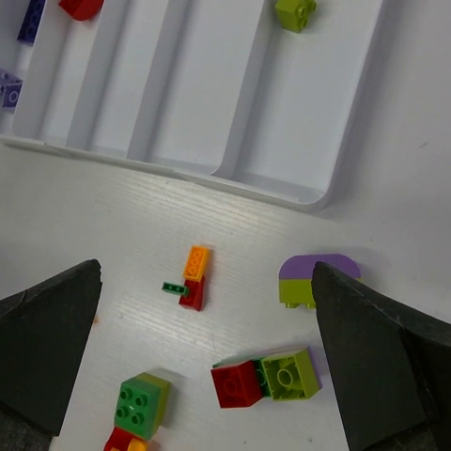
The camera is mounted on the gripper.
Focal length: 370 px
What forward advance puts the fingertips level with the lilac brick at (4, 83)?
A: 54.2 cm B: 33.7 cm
B: 33.7 cm

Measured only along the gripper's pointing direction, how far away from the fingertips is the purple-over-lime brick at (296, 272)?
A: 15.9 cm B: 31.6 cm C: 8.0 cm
C: 8.0 cm

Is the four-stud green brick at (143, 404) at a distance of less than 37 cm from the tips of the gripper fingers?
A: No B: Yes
B: Yes

